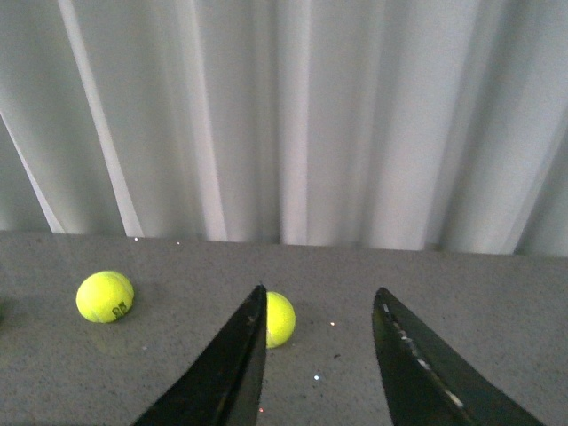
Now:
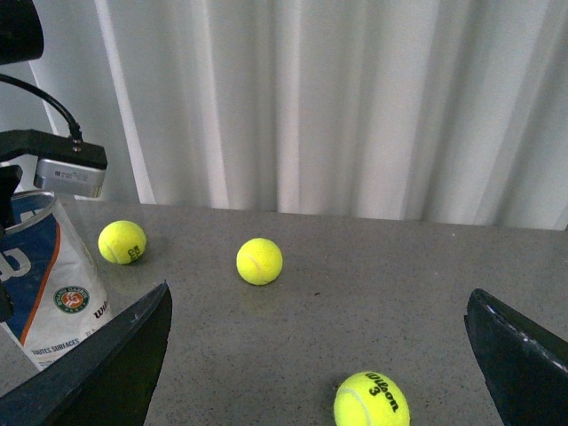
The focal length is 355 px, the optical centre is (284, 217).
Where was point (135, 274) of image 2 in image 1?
[122, 336]
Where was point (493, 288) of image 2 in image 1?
[537, 341]
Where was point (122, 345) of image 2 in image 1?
on the gripper
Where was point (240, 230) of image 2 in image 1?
[242, 269]
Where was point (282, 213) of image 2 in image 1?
[288, 245]
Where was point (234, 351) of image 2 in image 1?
out of view
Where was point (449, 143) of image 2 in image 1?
[476, 165]
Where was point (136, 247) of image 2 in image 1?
[121, 303]
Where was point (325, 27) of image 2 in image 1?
[338, 39]
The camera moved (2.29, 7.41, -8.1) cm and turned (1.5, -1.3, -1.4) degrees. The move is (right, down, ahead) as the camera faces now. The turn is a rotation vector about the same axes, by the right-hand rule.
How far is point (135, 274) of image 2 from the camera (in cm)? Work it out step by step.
In image 1: (122, 336)
Lens distortion: small
Without the rotation = (122, 336) rotated by (-1.5, 1.3, 1.4) degrees = (127, 341)
Shift in y = 341 - 274 = 67 px
Pixels from centre = 341 - 217 = 124 px
Depth = (focal length * move down - pixels from centre * move ahead) / shift = (355 * 7.41 - 124 * (-8.1)) / 67 = (2630.55 - (-1004.4)) / 67 = 3634.95 / 67 = 54.3 cm
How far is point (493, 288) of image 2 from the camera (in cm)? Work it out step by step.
In image 1: (537, 341)
Lens distortion: small
Without the rotation = (537, 341) rotated by (-1.5, 1.3, 1.4) degrees = (549, 360)
Shift in y = 360 - 288 = 72 px
Pixels from centre = 360 - 217 = 143 px
Depth = (focal length * move down - pixels from centre * move ahead) / shift = (355 * 7.41 - 143 * (-8.1)) / 72 = (2630.55 - (-1158.3)) / 72 = 3788.85 / 72 = 52.6 cm
